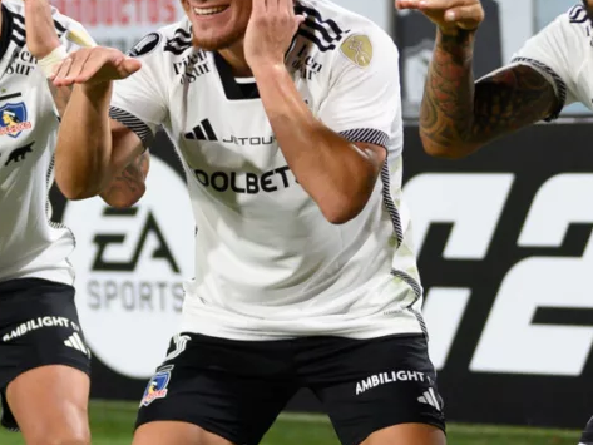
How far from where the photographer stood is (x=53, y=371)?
513 cm

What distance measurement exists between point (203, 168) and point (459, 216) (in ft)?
12.8

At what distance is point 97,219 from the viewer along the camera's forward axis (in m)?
9.36

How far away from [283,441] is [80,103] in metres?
5.12

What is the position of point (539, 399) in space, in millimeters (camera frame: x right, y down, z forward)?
(1058, 769, 8162)

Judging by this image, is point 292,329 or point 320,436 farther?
point 320,436

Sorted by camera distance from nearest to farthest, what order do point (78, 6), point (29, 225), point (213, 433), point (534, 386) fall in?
1. point (213, 433)
2. point (29, 225)
3. point (534, 386)
4. point (78, 6)

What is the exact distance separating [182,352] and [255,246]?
32cm

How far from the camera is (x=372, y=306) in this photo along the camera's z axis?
4592mm

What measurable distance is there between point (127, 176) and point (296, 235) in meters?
0.53

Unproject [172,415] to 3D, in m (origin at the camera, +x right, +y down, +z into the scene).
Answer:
(-0.29, 0.46, 4.48)

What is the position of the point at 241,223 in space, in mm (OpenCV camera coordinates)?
(-135, 3, 4599)

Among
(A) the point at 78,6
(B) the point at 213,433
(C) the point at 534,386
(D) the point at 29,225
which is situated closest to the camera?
(B) the point at 213,433

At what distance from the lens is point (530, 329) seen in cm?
818

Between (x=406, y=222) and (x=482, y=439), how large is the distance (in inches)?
184

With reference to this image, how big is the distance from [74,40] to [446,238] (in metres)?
3.66

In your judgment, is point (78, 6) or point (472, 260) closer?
point (472, 260)

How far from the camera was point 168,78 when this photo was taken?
15.3ft

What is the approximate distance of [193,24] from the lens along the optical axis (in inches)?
174

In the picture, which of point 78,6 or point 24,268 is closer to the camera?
point 24,268

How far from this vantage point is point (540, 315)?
8152 millimetres

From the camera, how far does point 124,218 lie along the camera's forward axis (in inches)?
366

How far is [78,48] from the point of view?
4691 millimetres
